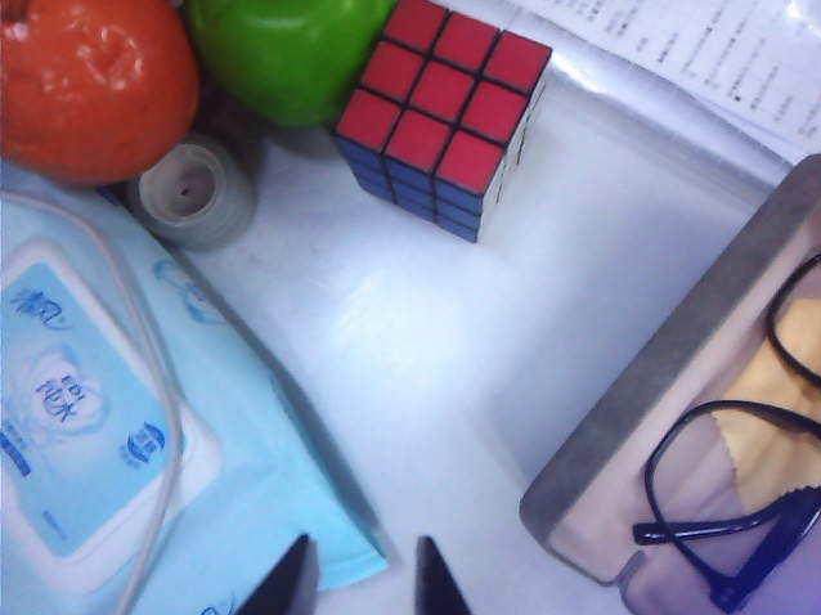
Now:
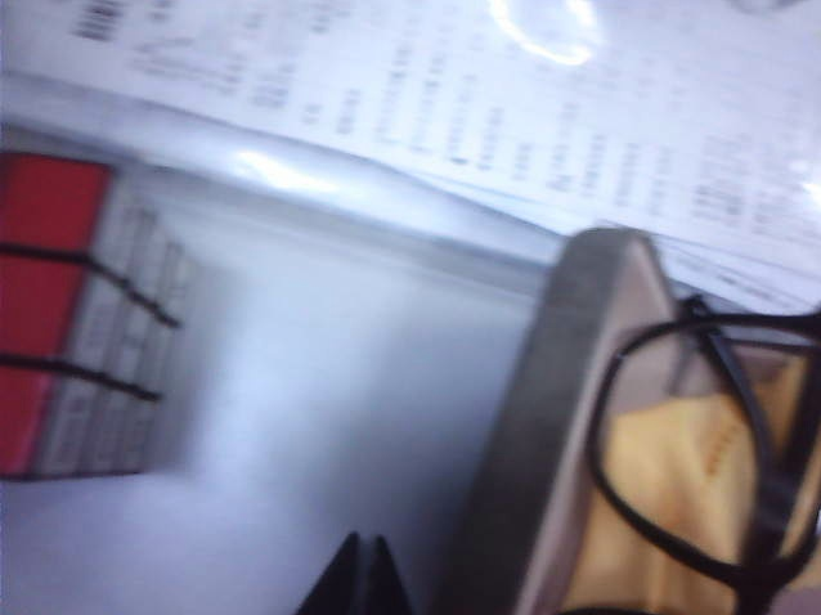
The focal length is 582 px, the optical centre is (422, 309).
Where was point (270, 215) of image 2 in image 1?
[591, 108]
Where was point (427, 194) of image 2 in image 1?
[705, 117]
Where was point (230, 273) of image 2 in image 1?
[555, 140]
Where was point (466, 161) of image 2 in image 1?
[742, 99]
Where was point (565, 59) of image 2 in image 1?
out of view
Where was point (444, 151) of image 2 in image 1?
[728, 89]
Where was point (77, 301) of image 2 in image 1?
[518, 119]
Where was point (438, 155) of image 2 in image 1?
[723, 90]
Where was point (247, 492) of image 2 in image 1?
[530, 275]
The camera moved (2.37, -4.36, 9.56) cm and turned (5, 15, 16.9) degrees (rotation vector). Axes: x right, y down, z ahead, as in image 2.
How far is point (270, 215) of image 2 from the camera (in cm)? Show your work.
Same point in image 1: (591, 108)
Lens distortion: small
Corrected for the turn = (591, 108) rotated by (-5, -15, -16.9) degrees = (380, 151)
Disparity in x = 380 - 270 = 110 px
Pixels from centre = 380 - 422 = -42 px
Depth = (focal length · move right - pixels from centre · move ahead) / disparity = (582 · 2.37 - (-42) · 9.56) / 110 = (1379.34 - (-401.52)) / 110 = 1780.86 / 110 = 16.2 cm
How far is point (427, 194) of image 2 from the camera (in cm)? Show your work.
Same point in image 1: (705, 117)
Lens distortion: small
Corrected for the turn = (705, 117) rotated by (-5, -15, -16.9) degrees = (479, 138)
Disparity in y = 138 - 194 = -56 px
Pixels from centre = 138 - 309 = -171 px
Depth = (focal length · move down - pixels from centre · move ahead) / disparity = (582 · (-4.36) - (-171) · 9.56) / (-56) = (-2537.52 - (-1634.76)) / (-56) = -902.76 / (-56) = 16.1 cm
